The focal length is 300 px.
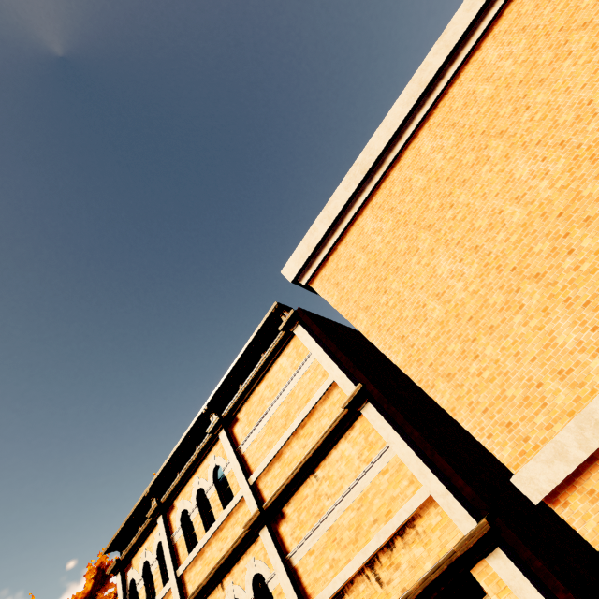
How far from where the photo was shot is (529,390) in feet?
15.9

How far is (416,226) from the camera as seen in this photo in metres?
6.93

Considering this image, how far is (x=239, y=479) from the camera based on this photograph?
26.3ft

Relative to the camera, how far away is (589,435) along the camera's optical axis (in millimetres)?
4230

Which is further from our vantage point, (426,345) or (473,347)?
(426,345)

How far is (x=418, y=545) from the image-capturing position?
17.1 feet

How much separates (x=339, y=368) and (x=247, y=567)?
17.6 ft

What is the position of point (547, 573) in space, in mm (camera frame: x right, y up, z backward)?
(3620, -3988, -4363)

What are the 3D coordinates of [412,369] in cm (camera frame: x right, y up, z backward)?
(231, -143, -613)

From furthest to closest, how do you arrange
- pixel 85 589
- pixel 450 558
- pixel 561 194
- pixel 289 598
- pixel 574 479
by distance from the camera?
pixel 85 589, pixel 289 598, pixel 561 194, pixel 450 558, pixel 574 479

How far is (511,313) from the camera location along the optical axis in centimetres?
530

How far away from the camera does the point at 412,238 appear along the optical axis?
693cm

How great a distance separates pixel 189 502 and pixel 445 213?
10805mm

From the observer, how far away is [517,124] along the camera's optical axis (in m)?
6.12

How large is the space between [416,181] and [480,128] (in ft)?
5.27

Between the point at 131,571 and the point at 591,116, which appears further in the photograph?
the point at 131,571

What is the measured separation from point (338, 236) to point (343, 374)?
3.73 metres

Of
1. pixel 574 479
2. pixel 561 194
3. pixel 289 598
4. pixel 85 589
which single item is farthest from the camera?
pixel 85 589

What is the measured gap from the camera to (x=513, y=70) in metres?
6.48

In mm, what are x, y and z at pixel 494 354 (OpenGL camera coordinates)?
(3451, -968, -5297)

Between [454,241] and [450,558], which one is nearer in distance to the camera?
[450,558]

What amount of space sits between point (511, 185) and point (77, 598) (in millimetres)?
19078

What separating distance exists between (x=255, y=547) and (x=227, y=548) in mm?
806
